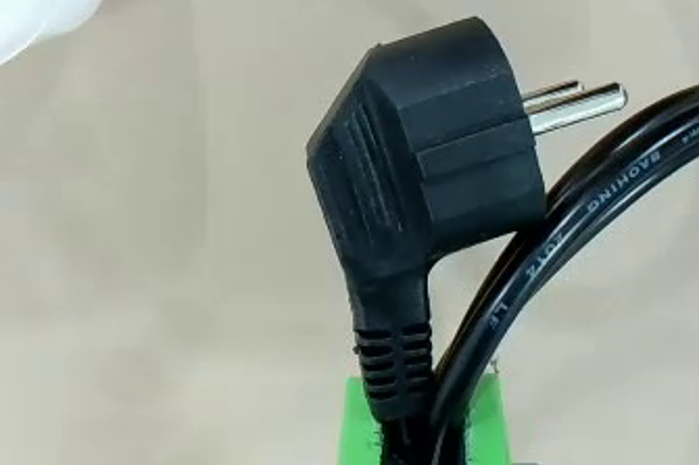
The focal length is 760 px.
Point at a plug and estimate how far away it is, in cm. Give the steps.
Pixel: (424, 172)
Edges: (314, 136), (479, 241)
Apparent span = sqrt((479 - 314)**2 + (241 - 136)**2) = 196 px
Actual span ~ 3.2 cm
Depth = focal length * actual span / apparent span = 760 * 3.2 / 196 = 12.4 cm
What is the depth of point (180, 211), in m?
0.28
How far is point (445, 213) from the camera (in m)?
0.12
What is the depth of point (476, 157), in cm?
11.5
